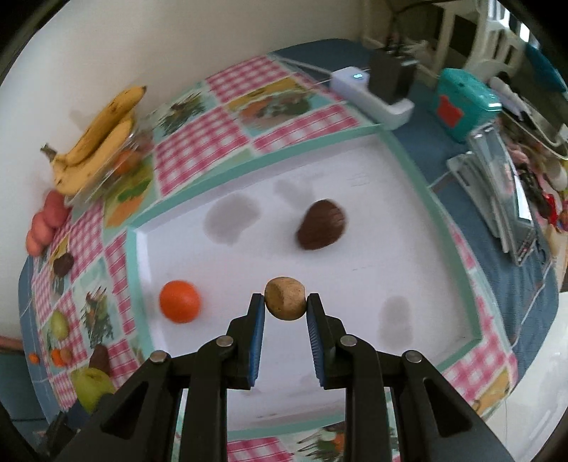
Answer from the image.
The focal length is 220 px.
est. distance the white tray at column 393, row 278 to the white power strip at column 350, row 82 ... 24.5 cm
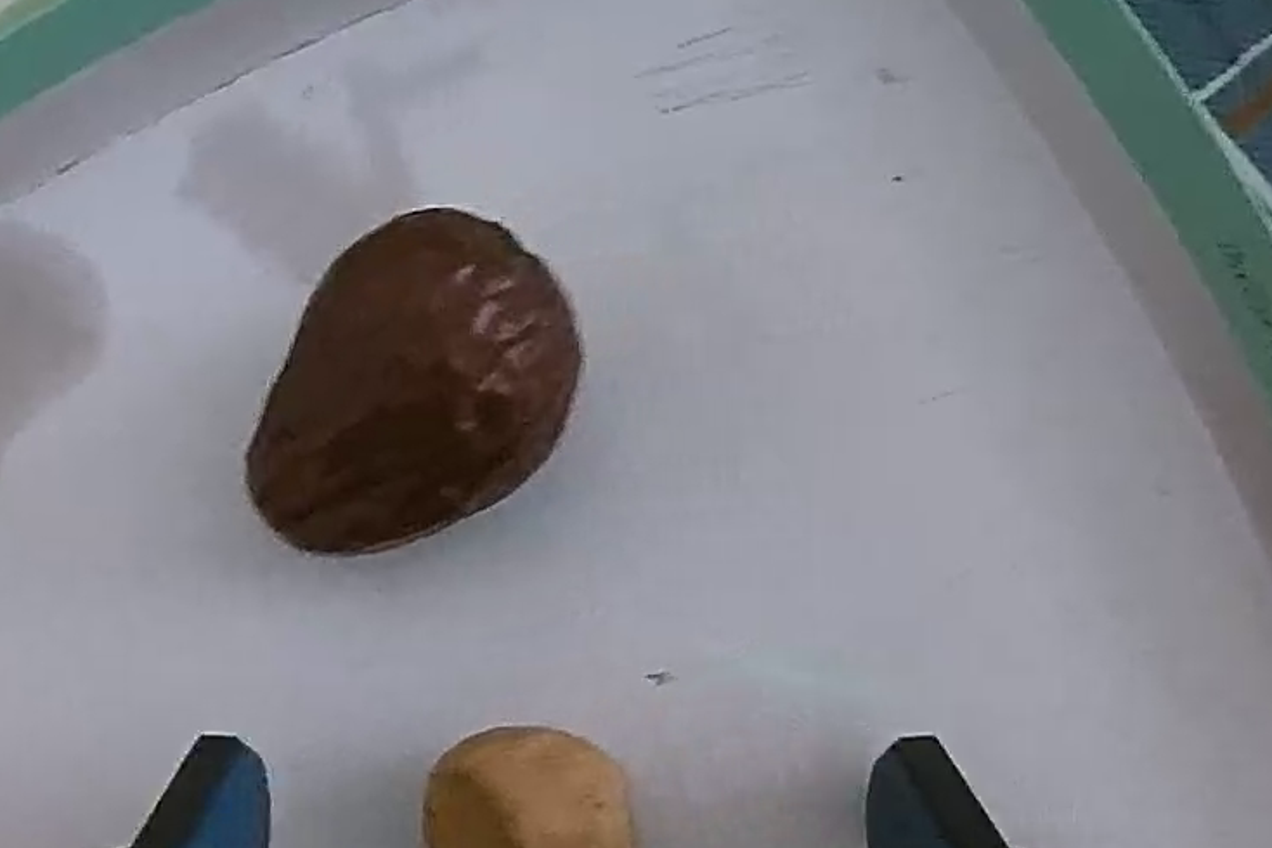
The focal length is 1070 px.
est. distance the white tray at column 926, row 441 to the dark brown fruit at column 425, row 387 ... 6.6 cm
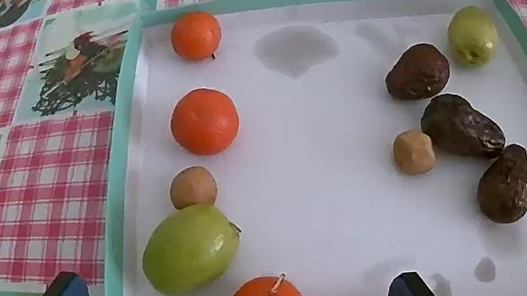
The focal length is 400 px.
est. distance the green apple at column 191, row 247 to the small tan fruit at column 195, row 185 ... 4.2 cm
